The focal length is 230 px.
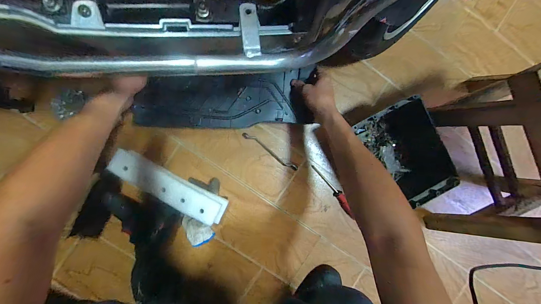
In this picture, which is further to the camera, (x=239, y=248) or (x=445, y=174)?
(x=239, y=248)

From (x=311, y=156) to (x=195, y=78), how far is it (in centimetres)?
33.9

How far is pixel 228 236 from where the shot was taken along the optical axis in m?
0.600

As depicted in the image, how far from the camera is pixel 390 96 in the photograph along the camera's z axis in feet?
2.068

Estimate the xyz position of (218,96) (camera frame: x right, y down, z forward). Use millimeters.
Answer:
(-116, -125, 519)

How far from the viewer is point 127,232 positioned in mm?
545

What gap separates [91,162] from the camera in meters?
0.341

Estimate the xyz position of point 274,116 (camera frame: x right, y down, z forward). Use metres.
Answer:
(0.009, -0.085, 0.547)

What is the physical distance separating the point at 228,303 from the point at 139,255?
25.1 cm

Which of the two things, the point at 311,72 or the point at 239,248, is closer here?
the point at 311,72

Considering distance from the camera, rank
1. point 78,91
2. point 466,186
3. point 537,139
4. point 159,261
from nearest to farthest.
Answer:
point 537,139 < point 78,91 < point 159,261 < point 466,186

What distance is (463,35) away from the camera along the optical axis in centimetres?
67.1

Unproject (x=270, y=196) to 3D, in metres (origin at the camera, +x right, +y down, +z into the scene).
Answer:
(0.000, 0.119, 0.613)

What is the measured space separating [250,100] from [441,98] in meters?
0.534

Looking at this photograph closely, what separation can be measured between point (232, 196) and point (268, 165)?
4.82 inches

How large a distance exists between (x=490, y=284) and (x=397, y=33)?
0.806 meters

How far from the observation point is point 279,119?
550mm

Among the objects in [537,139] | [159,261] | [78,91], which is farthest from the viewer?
[159,261]

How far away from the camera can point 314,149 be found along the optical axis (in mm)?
614

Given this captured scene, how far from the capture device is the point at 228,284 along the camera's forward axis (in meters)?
0.600

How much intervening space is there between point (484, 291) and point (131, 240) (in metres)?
1.069

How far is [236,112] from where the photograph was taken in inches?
21.14

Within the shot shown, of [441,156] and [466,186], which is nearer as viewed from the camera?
[441,156]
